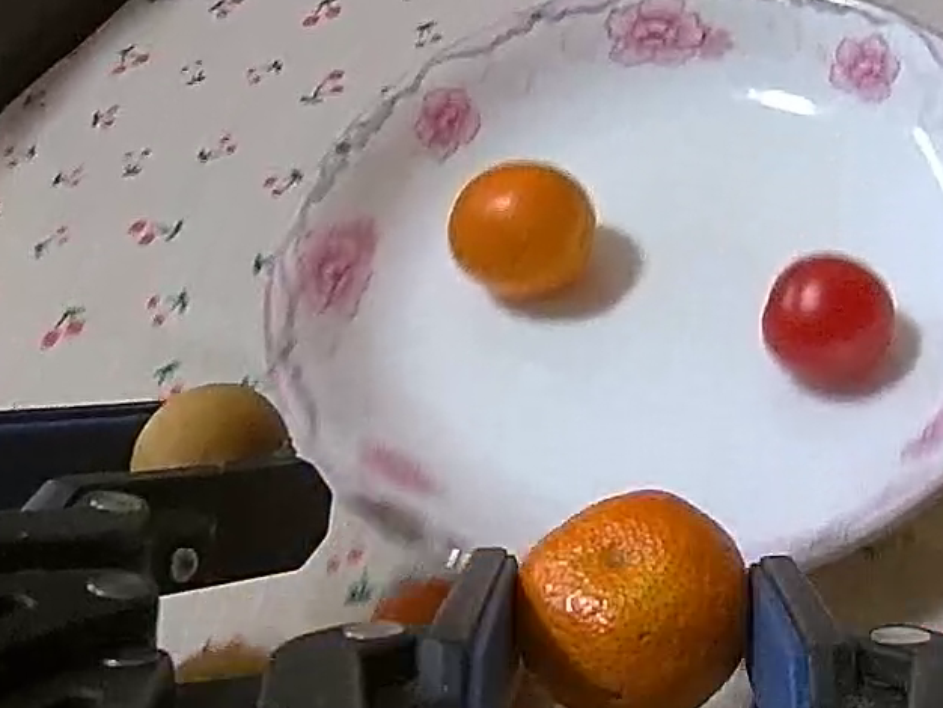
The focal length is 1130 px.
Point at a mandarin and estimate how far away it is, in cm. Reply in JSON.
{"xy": [636, 594], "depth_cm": 13.5}
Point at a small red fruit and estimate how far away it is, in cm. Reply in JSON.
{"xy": [829, 309], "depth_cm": 23.4}
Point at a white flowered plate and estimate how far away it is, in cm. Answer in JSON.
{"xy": [737, 125], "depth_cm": 30.2}
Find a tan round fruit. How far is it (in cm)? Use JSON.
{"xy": [210, 425], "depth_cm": 17.8}
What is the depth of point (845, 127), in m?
0.292
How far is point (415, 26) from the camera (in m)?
0.376
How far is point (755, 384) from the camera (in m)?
0.253
